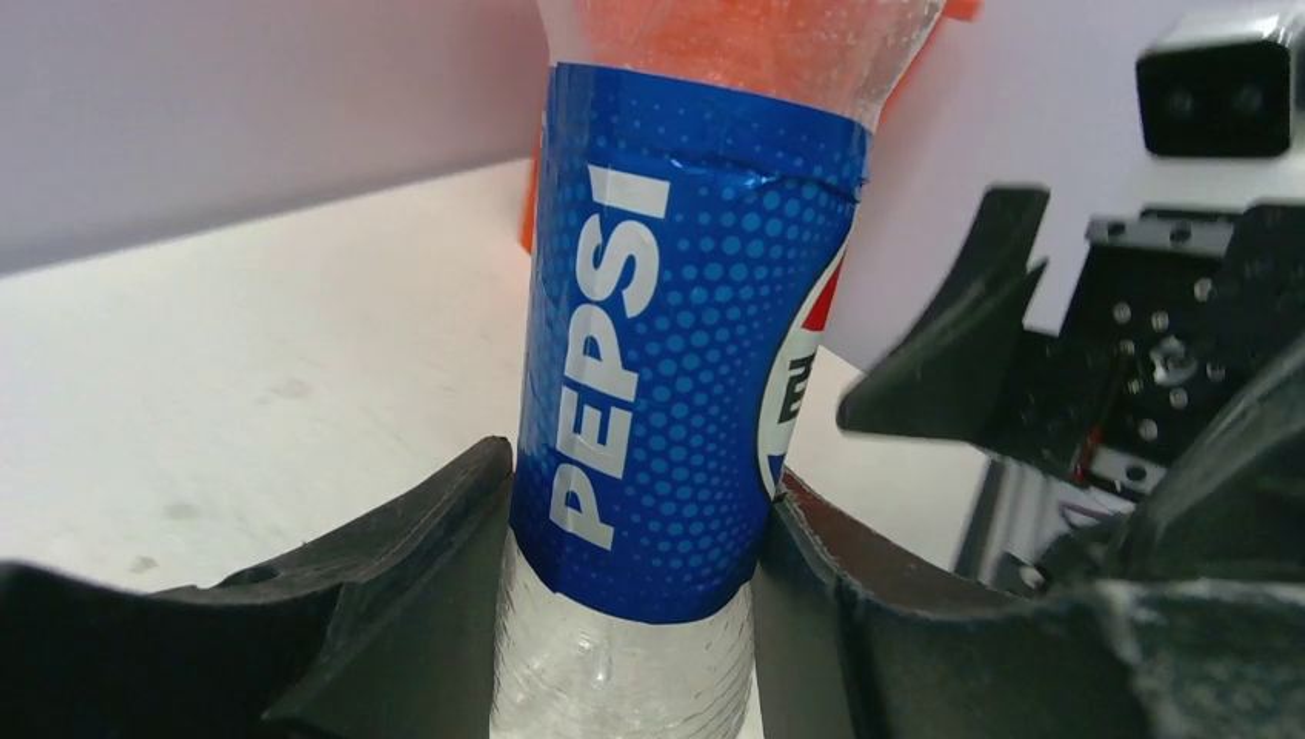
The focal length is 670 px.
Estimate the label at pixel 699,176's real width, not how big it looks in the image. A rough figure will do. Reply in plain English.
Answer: The label at pixel 699,176: about 4cm.
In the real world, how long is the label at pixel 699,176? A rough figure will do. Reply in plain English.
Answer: around 8cm
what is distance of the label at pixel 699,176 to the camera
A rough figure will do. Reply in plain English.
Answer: It's roughly 8cm from the lens.
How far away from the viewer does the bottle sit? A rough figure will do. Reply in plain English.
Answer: Around 8cm.
